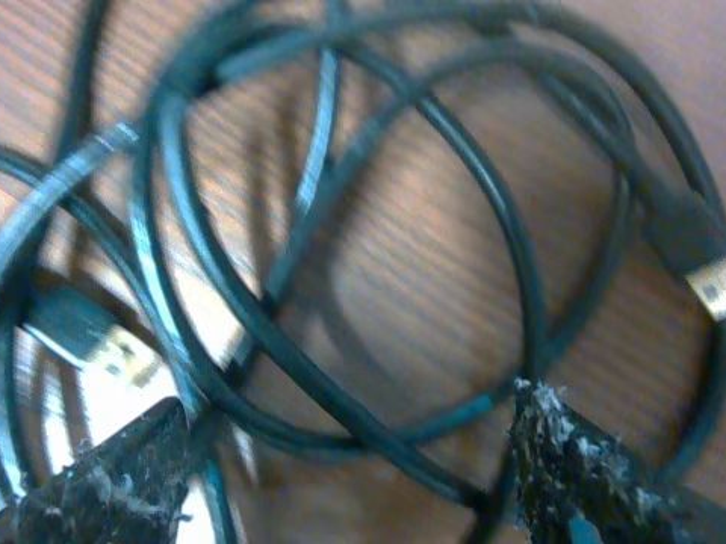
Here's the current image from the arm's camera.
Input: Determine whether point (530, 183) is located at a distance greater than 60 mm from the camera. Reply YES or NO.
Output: YES
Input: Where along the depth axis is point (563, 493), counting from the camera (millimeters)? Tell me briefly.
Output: The estimated depth of point (563, 493) from the camera is 72 mm.
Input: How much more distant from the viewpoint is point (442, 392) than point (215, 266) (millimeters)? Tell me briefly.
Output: The distance from the camera to point (442, 392) exceeds that to point (215, 266) by 36 mm.
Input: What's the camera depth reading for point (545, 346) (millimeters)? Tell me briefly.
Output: The z-distance from the camera to point (545, 346) is 129 mm.
